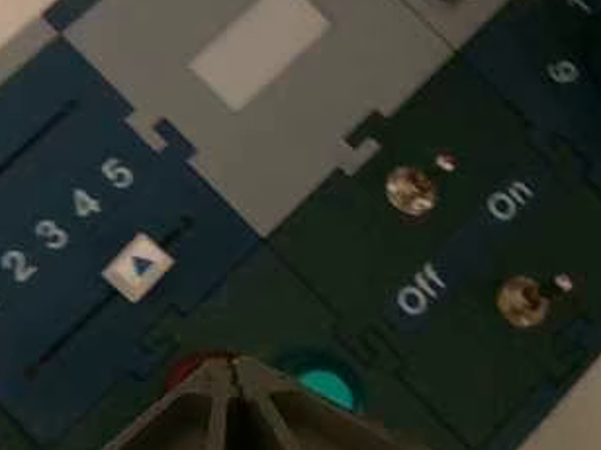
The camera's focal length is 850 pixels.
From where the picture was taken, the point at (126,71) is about 29.1 centimetres away.
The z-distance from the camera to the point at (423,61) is 31.6 centimetres.
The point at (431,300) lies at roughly 30.0 centimetres from the camera.
